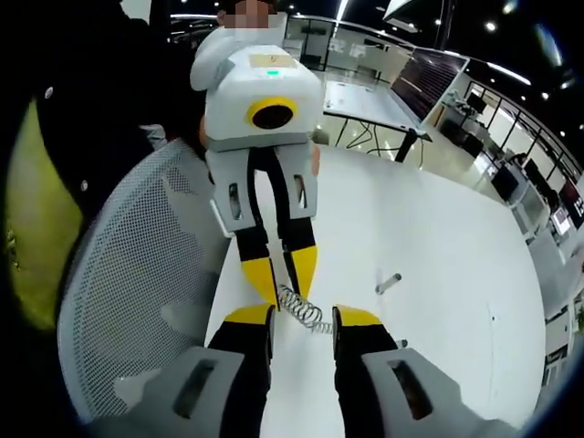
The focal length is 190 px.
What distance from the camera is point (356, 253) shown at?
31.7 cm

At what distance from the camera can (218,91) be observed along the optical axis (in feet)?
0.23

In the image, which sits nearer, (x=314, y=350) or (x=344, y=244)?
(x=314, y=350)

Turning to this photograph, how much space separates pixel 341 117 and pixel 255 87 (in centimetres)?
37.9

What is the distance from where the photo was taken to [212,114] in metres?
0.08

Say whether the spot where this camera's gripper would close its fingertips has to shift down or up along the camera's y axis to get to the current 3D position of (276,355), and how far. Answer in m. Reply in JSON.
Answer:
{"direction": "down", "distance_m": 0.111}

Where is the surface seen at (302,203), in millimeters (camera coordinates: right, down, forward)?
(2, -14, 146)

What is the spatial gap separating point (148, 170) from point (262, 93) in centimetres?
19.7

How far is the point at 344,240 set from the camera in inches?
13.01

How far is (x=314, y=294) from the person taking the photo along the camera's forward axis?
0.27 m

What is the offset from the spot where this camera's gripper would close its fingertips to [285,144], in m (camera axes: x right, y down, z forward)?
(-0.015, -0.121, 0.013)

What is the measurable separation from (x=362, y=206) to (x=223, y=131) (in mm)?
338

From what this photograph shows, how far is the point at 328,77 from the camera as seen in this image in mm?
3726

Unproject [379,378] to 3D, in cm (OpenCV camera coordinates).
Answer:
(2.5, 4.9, 4.2)

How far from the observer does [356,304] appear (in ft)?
0.86

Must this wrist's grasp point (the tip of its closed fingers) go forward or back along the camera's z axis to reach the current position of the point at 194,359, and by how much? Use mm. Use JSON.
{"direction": "back", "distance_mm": 77}

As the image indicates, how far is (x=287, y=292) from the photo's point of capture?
0.459 ft

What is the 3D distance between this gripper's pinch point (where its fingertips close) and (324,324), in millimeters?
139

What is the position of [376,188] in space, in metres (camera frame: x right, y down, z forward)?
(0.181, -0.082, 0.429)

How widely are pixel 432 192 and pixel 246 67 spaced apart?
0.57 m

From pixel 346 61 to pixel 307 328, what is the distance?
570.0 centimetres

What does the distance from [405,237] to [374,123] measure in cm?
26.4

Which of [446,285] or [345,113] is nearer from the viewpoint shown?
[446,285]

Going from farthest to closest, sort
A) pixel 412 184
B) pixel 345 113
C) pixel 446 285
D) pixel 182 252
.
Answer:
pixel 412 184, pixel 345 113, pixel 446 285, pixel 182 252

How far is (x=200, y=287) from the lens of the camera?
266 millimetres

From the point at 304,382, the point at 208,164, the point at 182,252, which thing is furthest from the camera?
the point at 182,252

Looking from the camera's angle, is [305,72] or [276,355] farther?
[276,355]
